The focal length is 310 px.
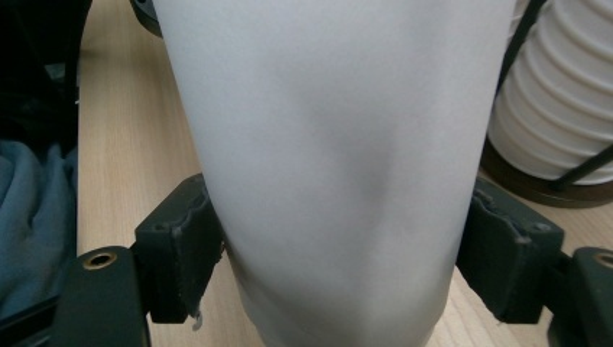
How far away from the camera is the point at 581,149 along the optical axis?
0.520ft

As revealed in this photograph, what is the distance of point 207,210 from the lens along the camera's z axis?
0.259 ft

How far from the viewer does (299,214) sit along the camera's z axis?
0.061m

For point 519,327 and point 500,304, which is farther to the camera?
point 519,327

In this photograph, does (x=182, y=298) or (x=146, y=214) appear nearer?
(x=182, y=298)

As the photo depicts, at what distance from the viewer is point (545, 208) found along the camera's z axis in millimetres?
192

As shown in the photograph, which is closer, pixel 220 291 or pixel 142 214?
pixel 220 291

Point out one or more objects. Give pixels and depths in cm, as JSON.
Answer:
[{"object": "cup", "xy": [326, 158], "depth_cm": 5.3}]

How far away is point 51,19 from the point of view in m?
0.312

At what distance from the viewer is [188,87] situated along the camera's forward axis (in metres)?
0.058

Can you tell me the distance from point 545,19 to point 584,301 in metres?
0.150

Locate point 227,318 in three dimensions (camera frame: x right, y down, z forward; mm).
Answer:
(-46, 86, 187)

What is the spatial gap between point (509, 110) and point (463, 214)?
14.7 cm

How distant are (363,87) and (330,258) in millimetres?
35

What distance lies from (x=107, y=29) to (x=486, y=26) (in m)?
0.411

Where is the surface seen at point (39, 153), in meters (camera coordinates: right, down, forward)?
(-0.238, -0.018, 0.279)

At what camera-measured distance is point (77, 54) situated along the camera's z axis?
1.028ft

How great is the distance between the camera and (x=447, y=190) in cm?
6.2
